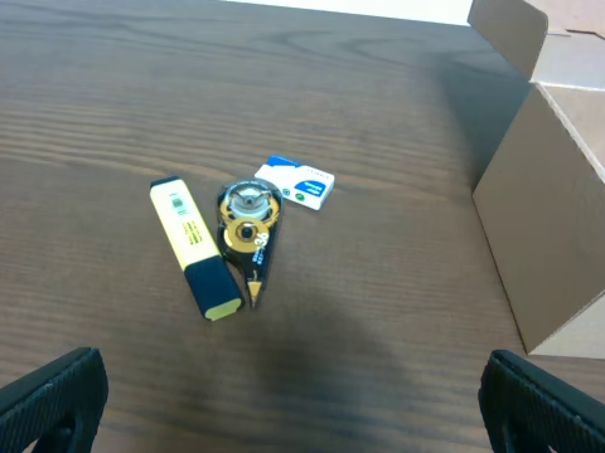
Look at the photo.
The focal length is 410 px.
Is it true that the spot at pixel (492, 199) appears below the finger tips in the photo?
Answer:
No.
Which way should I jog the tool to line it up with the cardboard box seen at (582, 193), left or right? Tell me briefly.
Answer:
Hmm, right.
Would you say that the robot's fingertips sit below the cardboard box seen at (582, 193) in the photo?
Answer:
Yes.
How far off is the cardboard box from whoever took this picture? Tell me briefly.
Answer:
Maybe 19.9 centimeters.
